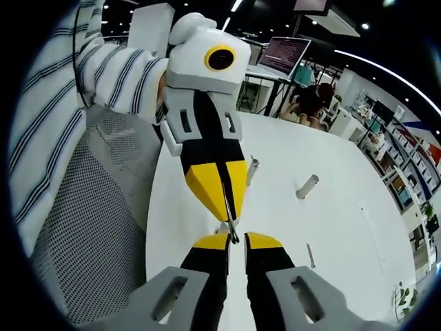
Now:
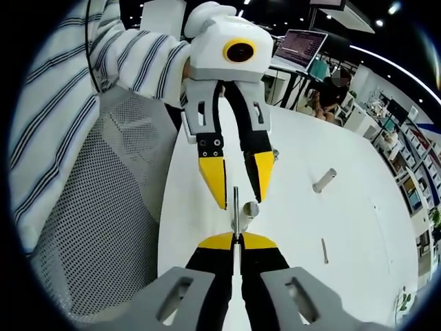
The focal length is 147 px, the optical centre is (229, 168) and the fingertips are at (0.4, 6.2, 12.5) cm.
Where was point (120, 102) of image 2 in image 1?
[106, 114]
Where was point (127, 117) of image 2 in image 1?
[113, 128]
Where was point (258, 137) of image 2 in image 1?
[231, 146]
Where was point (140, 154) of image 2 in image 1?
[126, 164]
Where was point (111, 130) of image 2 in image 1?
[97, 142]
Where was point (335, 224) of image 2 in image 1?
[320, 229]
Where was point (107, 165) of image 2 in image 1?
[94, 176]
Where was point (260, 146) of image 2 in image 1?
[232, 155]
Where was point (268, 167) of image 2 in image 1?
[242, 177]
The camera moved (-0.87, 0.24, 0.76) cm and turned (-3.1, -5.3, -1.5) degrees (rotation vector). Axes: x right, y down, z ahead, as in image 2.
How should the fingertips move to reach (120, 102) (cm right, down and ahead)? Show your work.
Same point in image 1: (106, 114)
Lens distortion: too large to triangulate
Depth by eye ~ 16.5 cm
Right of the camera ~ -17.2 cm
Down from the camera ~ -10.4 cm
Offset = (right, down, depth) - fingertips = (-17.2, -10.4, 16.5) - (0.4, 6.2, 12.5) = (-17.6, -16.6, 4.0) cm
Between the fingers? no
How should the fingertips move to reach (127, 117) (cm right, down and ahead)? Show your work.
Same point in image 1: (113, 128)
Lens distortion: too large to triangulate
Depth by eye ~ 18.1 cm
Right of the camera ~ -16.4 cm
Down from the camera ~ -8.2 cm
Offset = (right, down, depth) - fingertips = (-16.4, -8.2, 18.1) - (0.4, 6.2, 12.5) = (-16.8, -14.4, 5.6) cm
Between the fingers? no
